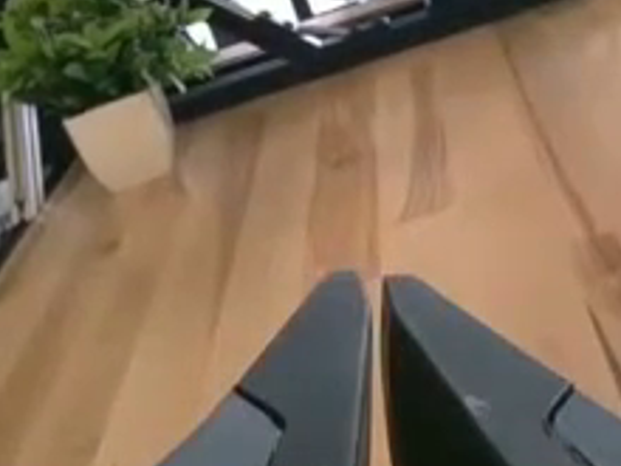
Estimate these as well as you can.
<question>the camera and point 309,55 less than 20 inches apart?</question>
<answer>No</answer>
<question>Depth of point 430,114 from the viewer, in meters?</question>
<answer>0.595 meters</answer>
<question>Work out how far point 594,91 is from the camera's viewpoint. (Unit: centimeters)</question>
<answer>54.2 centimeters</answer>
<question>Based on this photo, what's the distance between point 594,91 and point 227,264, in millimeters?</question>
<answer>239 millimeters</answer>
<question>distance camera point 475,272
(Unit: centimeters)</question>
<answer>42.1 centimeters</answer>
